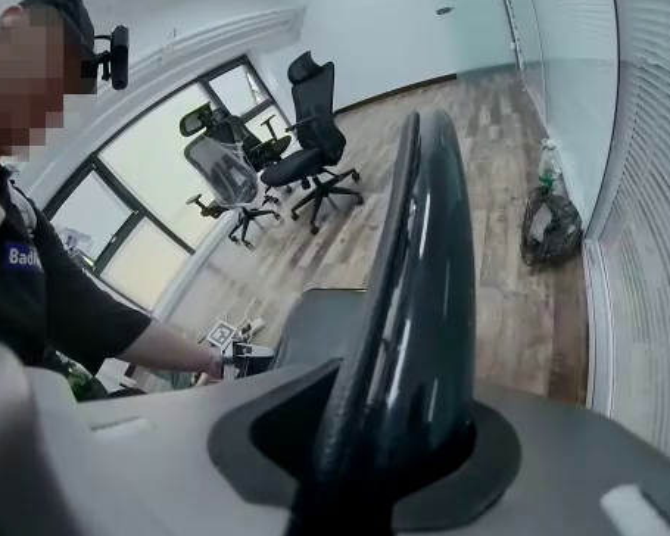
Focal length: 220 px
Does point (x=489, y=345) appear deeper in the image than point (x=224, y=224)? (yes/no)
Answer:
No
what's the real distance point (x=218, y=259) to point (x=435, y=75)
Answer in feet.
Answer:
Approximately 13.7 feet
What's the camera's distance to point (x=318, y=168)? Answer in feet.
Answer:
Approximately 4.9 feet
